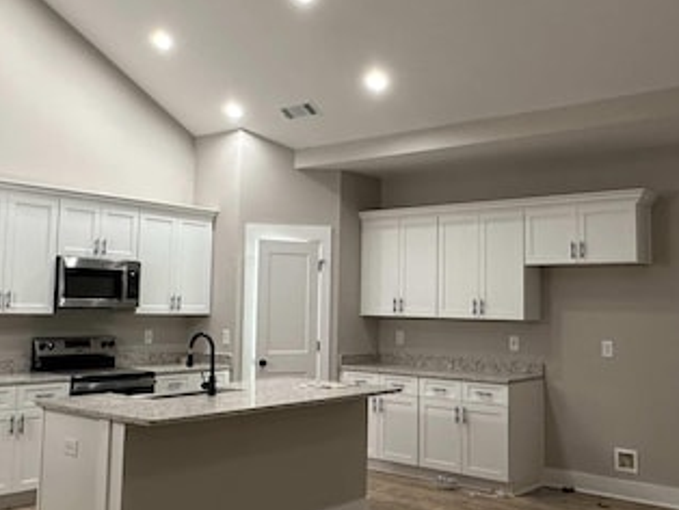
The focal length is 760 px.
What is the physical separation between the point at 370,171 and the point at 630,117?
9.03 feet

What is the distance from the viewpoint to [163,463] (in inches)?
151

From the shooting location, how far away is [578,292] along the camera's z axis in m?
6.33

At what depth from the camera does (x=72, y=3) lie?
20.2 ft

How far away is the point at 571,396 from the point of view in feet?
20.7

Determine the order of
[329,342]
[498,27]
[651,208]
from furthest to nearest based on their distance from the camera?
[329,342] > [651,208] > [498,27]

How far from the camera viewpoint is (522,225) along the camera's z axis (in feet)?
20.9

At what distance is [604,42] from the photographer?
475 centimetres

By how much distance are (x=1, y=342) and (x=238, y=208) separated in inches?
89.9

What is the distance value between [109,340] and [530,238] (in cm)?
362

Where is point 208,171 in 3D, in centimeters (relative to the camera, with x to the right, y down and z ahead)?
(-125, -80, 720)

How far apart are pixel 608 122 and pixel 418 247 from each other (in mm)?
2243

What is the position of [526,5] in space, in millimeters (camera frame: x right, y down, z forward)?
(1143, -1531, 4634)

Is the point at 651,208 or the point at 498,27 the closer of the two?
the point at 498,27

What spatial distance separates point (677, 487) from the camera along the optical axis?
5738 mm

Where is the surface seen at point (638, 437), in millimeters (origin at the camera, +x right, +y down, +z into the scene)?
(2300, 1401, 5939)

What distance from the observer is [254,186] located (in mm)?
6997

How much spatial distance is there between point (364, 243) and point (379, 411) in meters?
1.64

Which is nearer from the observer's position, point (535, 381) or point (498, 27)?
point (498, 27)

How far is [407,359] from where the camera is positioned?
24.2 ft

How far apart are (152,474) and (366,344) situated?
153 inches

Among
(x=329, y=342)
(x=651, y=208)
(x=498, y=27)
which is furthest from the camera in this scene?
(x=329, y=342)

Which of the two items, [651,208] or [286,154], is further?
[286,154]
